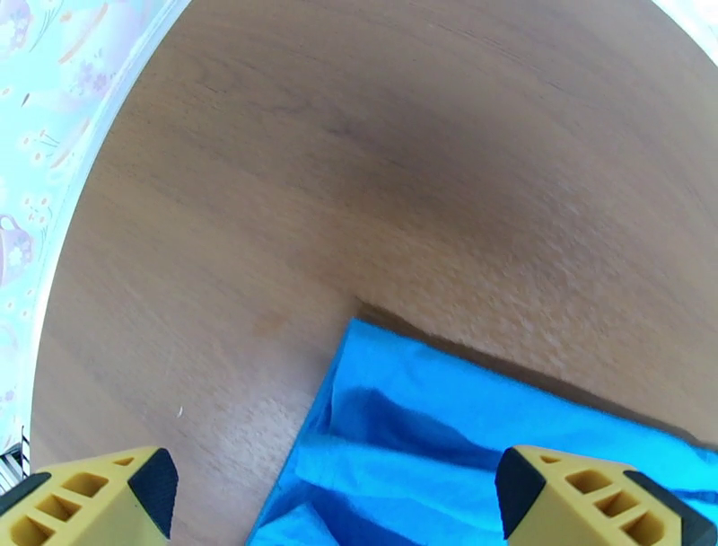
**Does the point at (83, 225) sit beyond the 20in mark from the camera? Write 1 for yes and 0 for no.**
0

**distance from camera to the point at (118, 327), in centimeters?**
approximately 19.9cm

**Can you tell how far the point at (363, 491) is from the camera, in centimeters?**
approximately 17.4cm

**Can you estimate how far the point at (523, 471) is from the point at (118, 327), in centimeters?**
approximately 22.1cm

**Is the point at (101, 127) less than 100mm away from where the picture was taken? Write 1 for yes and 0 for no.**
0

